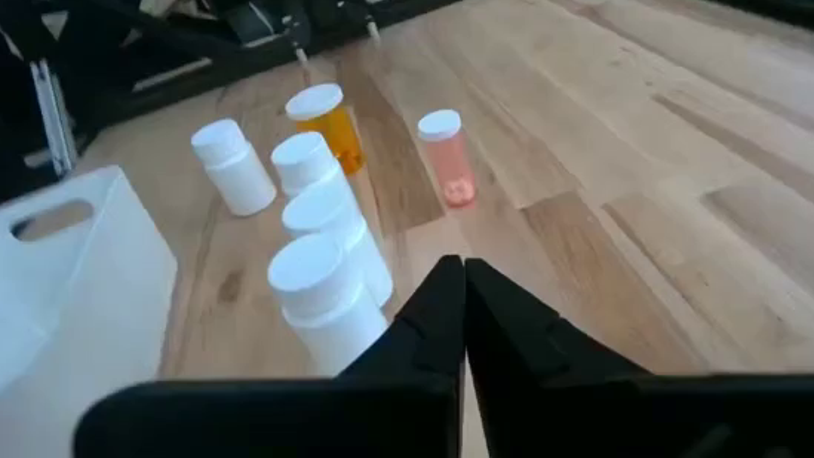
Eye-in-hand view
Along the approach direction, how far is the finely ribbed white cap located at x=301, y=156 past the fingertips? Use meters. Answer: 0.184 metres
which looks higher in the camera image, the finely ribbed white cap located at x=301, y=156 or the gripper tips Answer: The finely ribbed white cap located at x=301, y=156
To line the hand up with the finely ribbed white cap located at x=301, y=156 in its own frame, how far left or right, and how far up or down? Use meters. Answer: Left by 0.084 metres and down by 0.026 metres
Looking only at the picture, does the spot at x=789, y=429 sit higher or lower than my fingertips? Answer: Lower
